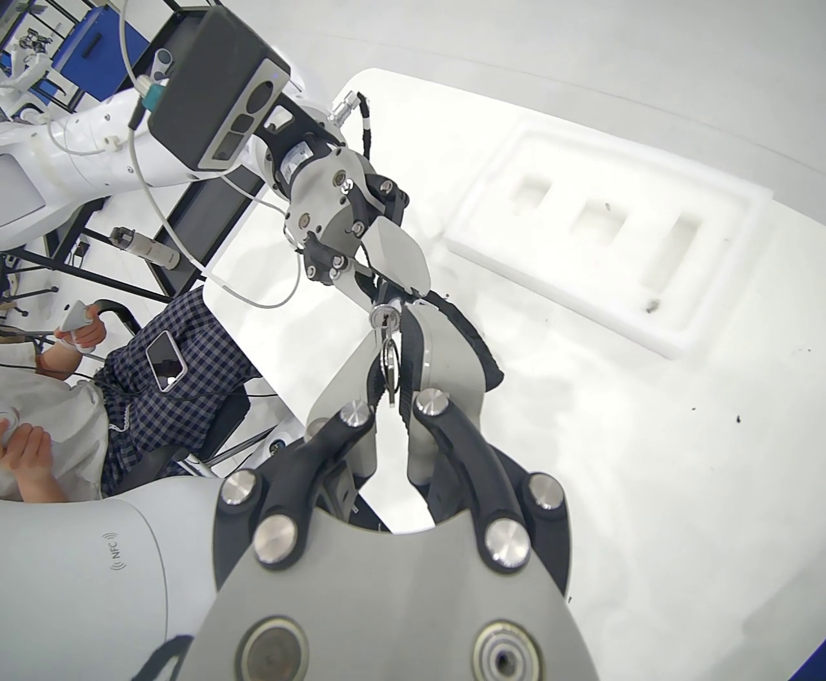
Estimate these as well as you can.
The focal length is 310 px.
Operator: Along whichever side is longest, how long is the white foam tray?
Robot: Approx. 31.4 centimeters.
